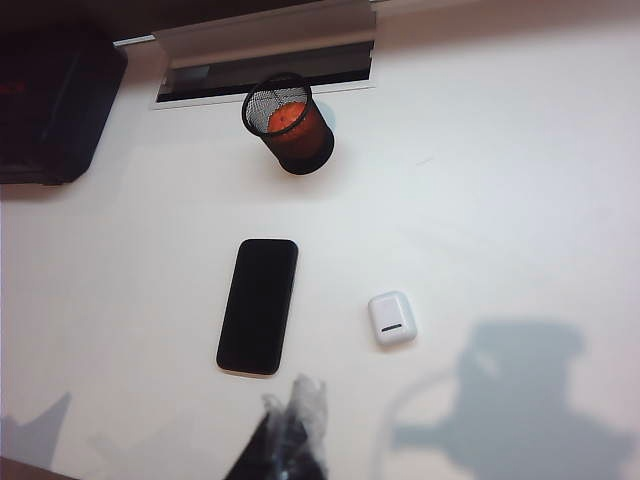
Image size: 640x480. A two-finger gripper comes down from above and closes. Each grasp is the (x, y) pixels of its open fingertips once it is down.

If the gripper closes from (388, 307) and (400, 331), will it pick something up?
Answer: No

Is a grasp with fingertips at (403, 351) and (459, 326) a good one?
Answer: No

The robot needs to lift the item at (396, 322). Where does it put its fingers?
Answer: [[366, 328], [422, 310]]

